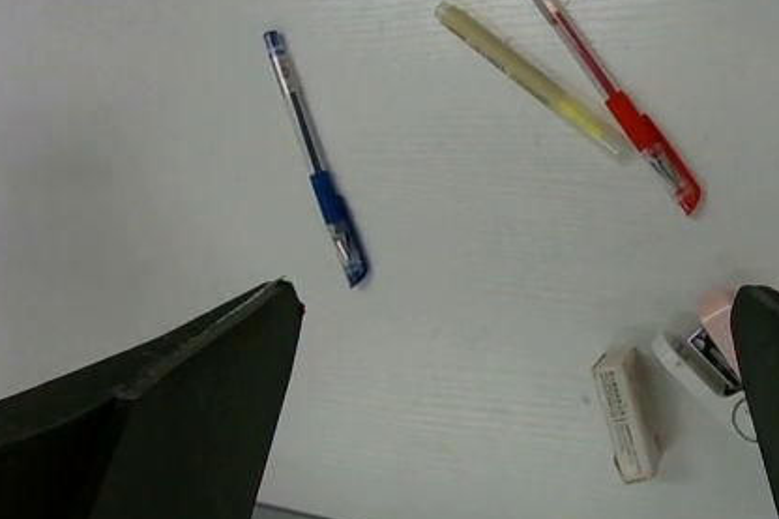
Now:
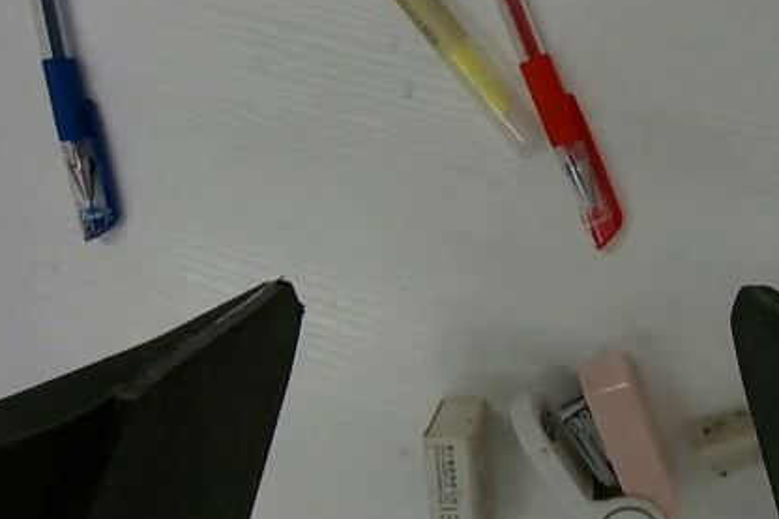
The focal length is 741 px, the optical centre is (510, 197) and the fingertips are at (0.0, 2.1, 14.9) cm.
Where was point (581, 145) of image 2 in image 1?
[658, 145]
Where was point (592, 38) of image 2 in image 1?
[650, 73]
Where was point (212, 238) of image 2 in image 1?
[428, 270]
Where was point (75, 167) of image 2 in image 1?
[337, 240]
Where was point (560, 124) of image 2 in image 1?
[641, 135]
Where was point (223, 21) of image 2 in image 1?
[413, 124]
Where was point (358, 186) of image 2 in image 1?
[516, 212]
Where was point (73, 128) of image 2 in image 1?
[333, 214]
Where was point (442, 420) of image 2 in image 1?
[604, 360]
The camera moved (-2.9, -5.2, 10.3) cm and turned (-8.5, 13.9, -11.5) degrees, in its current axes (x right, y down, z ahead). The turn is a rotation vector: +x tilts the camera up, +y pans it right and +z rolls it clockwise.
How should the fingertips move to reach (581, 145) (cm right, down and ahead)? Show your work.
Match in image 1: (658, 145)
Lens distortion: small
Corrected for the turn = (658, 145) rotated by (8.5, -13.9, 11.5) degrees = (497, 48)
Shift in y = 48 − 145 = -97 px
Pixels from centre = 48 − 197 = -149 px
Depth = (focal length × move down − pixels from centre × move ahead) / shift = (741 × (-5.2) − (-149) × 10.3) / (-97) = (-3853.2 − (-1534.7)) / (-97) = -2318.5 / (-97) = 23.9 cm
Right of the camera = (x − centre x) × depth / focal length = (581 − 510) × 23.9 / 741 = 2.3 cm
Down from the camera = (y − centre y) × depth / focal length = (145 − 197) × 23.9 / 741 = -1.7 cm
Offset = (right, down, depth) − fingertips = (2.3, -1.7, 23.9) − (0.0, 2.1, 14.9) = (2.3, -3.8, 9.0) cm
Between the fingers? no
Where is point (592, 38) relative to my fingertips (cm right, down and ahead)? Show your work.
Match in image 1: (650, 73)
Lens distortion: small
Corrected for the turn = (650, 73) rotated by (8.5, -13.9, 11.5) degrees = (504, -27)
Shift in x = 504 − 592 = -88 px
Pixels from centre = 504 − 510 = -6 px
Depth = (focal length × move right − pixels from centre × move ahead) / shift = (741 × (-2.9) − (-6) × 10.3) / (-88) = (-2148.9 − (-61.8)) / (-88) = -2087.1 / (-88) = 23.7 cm
Right of the camera = (x − centre x) × depth / focal length = (592 − 510) × 23.7 / 741 = 2.6 cm
Down from the camera = (y − centre y) × depth / focal length = (38 − 197) × 23.7 / 741 = -5.1 cm
Offset = (right, down, depth) − fingertips = (2.6, -5.1, 23.7) − (0.0, 2.1, 14.9) = (2.6, -7.2, 8.8) cm
Between the fingers? no
